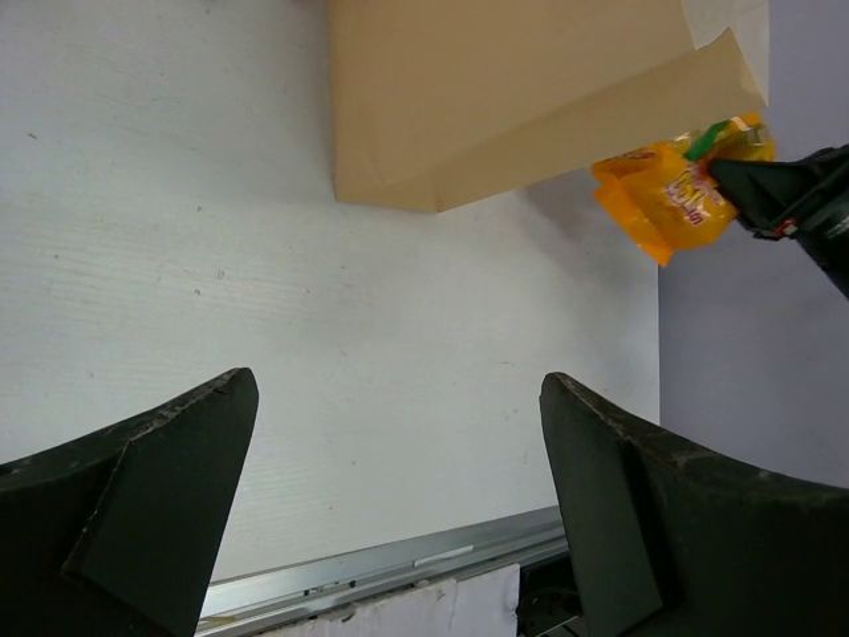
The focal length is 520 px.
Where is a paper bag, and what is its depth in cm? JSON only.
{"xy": [467, 100], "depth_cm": 29.2}
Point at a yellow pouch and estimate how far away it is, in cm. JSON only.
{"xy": [661, 195], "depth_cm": 48.0}
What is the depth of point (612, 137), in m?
0.310
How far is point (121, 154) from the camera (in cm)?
31.5
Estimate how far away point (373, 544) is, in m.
0.420
